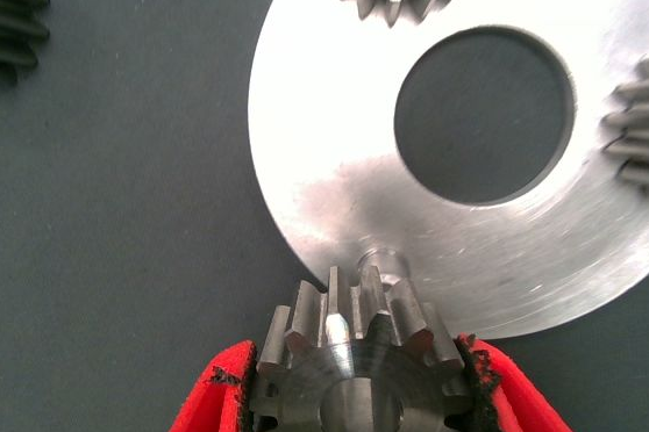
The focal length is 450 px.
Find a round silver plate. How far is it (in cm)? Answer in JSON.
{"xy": [512, 267], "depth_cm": 13.7}
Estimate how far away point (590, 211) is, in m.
0.131
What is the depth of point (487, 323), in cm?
14.3
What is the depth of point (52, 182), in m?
0.154
